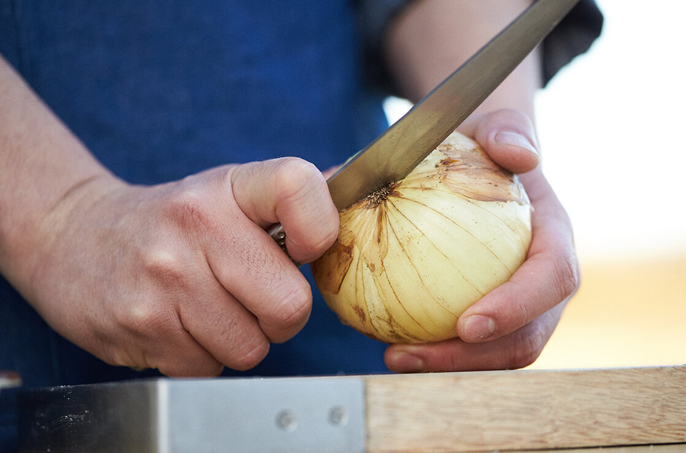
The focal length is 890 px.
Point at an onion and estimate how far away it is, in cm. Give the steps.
Location: (426, 245)
Opposite edges: (339, 318), (515, 175)
Apparent span = √((515 - 339)² + (318 - 175)²) = 227 px
Physical span ≈ 8.8 cm
Distance from the camera = focal length · physical span / apparent span = 890 · 8.8 / 227 = 34.5 cm
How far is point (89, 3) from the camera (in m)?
0.462
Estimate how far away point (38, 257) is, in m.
0.371
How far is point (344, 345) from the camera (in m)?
0.471
